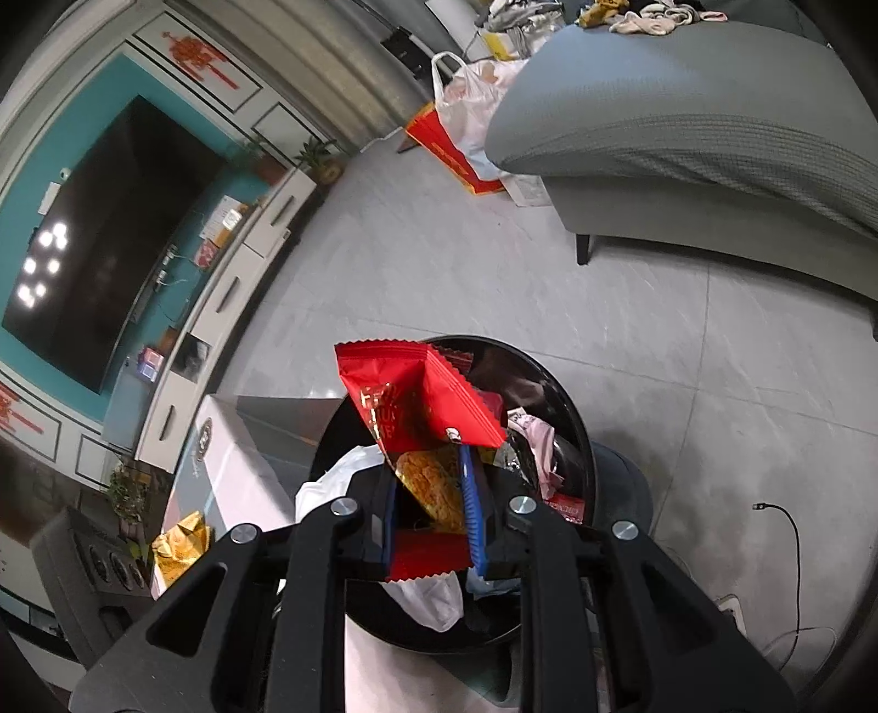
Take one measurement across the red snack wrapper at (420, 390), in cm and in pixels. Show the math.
Actual span ≈ 3.6 cm
Edges: (417, 342), (424, 450)
Apparent span = √((424 - 417)² + (450 - 342)²) = 108 px
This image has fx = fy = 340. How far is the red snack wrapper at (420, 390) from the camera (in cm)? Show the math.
Distance = focal length · actual span / apparent span = 340 · 3.6 / 108 = 11.3 cm
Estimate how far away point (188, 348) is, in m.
1.590
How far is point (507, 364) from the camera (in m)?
0.229
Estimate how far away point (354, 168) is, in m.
2.076
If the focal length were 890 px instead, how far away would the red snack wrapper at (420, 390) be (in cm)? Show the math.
Distance = focal length · actual span / apparent span = 890 · 3.6 / 108 = 29.7 cm
